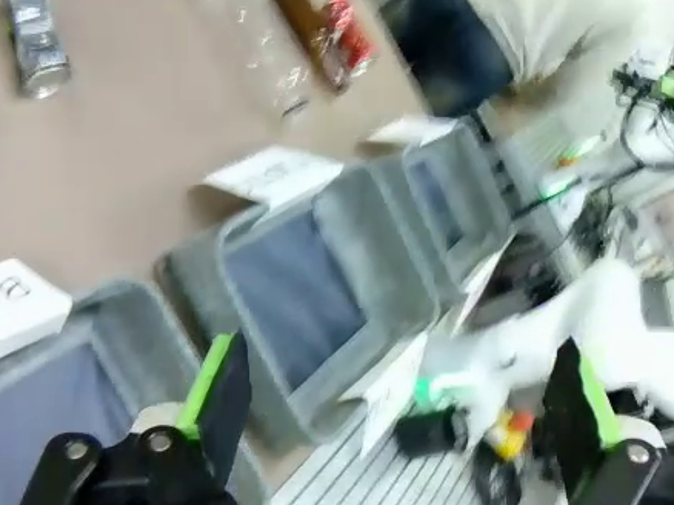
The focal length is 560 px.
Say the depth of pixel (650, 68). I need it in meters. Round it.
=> The camera is 0.74 m from pixel (650, 68).
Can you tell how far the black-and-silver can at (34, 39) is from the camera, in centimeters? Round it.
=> About 45 cm from the camera.
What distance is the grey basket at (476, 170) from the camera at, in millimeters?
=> Somewhere near 959 mm.
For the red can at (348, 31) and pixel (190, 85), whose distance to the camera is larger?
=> Looks like the red can at (348, 31).
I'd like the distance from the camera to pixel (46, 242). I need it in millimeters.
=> Pixel (46, 242) sits about 453 mm away.
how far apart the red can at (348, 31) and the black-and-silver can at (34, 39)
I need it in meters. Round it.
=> 0.56 m
